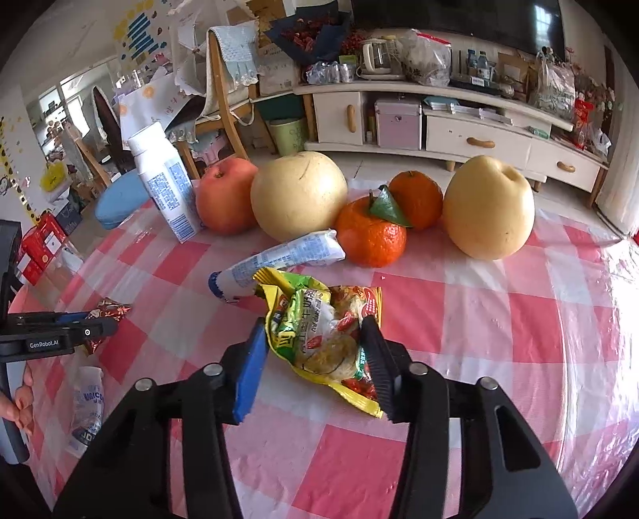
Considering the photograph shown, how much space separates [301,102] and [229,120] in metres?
0.395

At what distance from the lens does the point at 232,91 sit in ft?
3.198

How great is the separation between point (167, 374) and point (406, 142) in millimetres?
1197

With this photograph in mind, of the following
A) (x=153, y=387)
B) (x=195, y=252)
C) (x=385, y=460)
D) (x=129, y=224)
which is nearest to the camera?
(x=153, y=387)

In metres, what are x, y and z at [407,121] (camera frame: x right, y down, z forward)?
(0.412, -0.626, 0.922)

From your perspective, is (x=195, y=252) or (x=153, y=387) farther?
(x=195, y=252)

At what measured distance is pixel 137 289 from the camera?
0.214 m

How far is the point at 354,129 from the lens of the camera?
3.536 ft

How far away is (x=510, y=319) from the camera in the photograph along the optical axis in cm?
12.9

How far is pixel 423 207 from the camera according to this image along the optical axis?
0.178 metres

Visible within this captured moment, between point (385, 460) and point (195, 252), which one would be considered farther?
point (195, 252)

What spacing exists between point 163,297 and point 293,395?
158 mm

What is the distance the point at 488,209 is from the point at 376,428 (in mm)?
154

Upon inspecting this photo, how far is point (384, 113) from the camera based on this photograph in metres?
0.933

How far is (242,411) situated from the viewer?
6.7cm

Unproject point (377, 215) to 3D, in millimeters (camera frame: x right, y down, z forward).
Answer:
(41, -30, 159)

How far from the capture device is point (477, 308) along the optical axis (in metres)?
0.142

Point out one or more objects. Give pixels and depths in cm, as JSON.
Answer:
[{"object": "yellow-green snack packet", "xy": [319, 331], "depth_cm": 11.4}]
